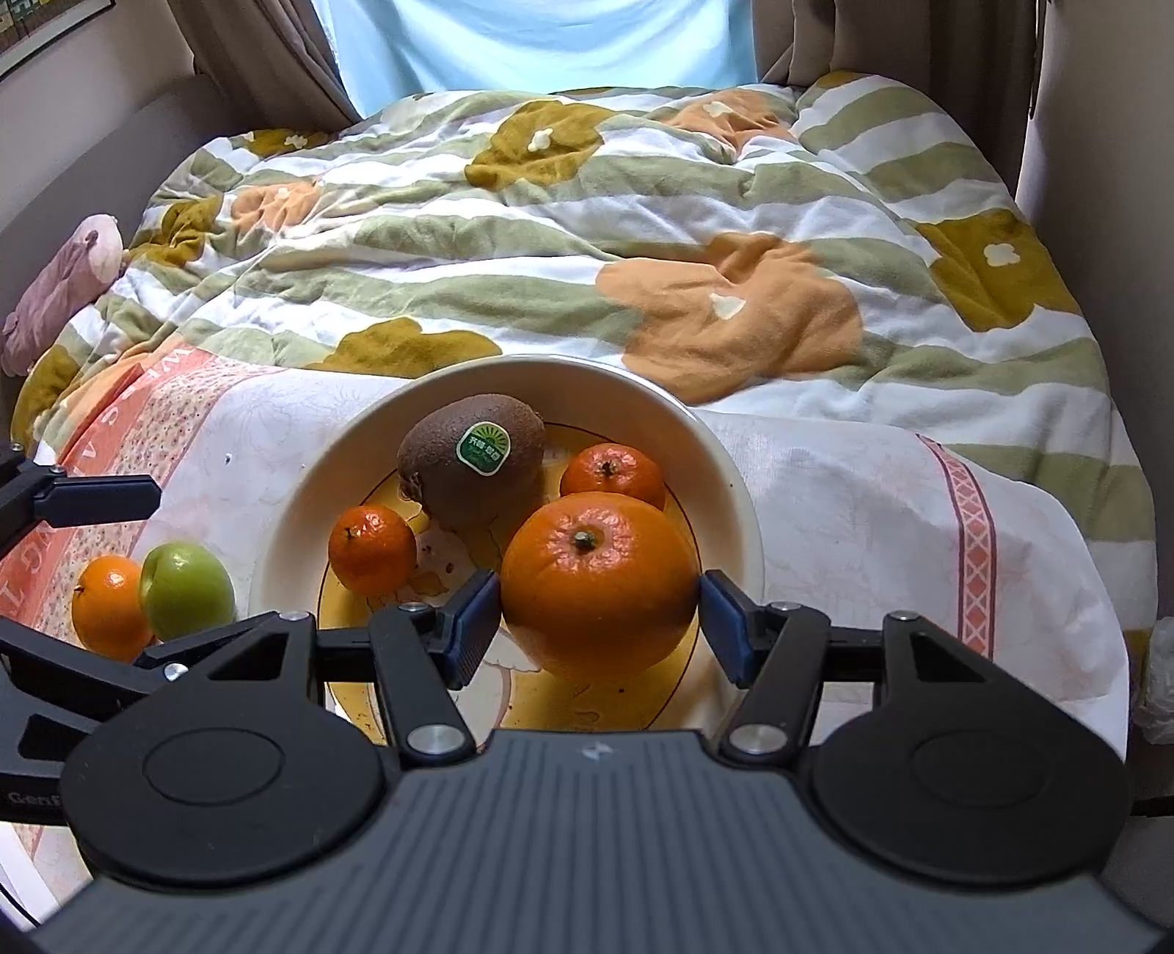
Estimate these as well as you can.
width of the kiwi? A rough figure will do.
~6cm.
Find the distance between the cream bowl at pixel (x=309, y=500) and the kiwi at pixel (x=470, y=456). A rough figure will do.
~9cm.
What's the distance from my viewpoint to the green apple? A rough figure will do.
~19cm.
